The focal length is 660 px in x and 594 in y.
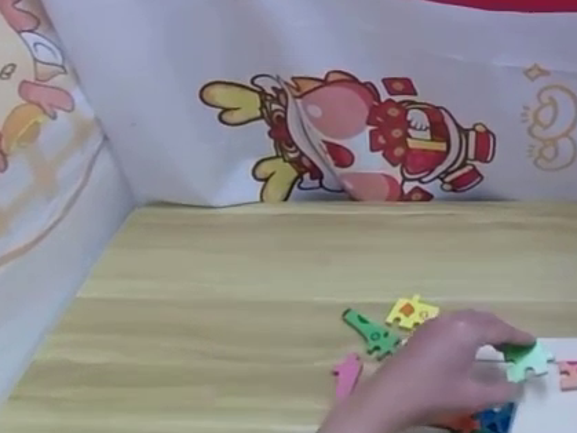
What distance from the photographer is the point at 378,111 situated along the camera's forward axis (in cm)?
76.6

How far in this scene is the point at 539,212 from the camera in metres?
0.77

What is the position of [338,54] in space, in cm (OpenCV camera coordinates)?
(4.7, -18.9, 70.9)

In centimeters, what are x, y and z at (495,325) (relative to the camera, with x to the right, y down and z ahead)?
(17.1, 10.6, 56.5)

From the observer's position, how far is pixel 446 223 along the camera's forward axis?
80.2 cm

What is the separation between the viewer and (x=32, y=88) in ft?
2.35

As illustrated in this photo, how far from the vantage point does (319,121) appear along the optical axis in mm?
764

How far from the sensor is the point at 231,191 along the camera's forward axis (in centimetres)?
91.4

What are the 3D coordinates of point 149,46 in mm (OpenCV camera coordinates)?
(-146, -203, 763)

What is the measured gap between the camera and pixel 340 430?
1.742ft

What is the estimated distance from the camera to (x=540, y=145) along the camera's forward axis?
0.70 m

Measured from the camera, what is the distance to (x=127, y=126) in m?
0.83
